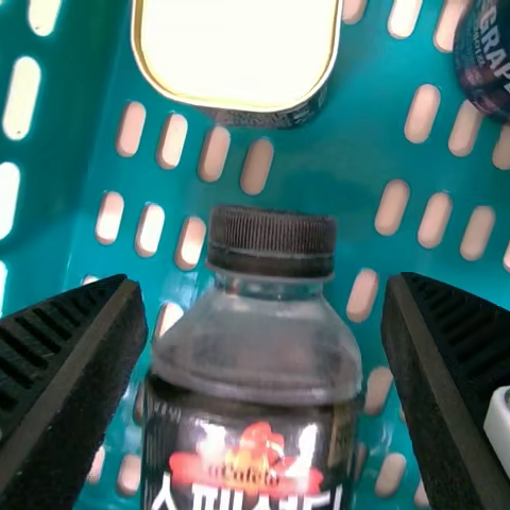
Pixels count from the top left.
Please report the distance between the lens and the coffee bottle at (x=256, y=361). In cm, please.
10.9 cm
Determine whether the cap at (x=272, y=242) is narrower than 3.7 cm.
yes
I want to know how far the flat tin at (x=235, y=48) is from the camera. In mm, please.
112 mm
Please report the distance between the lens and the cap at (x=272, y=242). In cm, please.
11.2 cm
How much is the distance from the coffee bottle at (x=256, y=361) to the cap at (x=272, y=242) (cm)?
3.2 cm
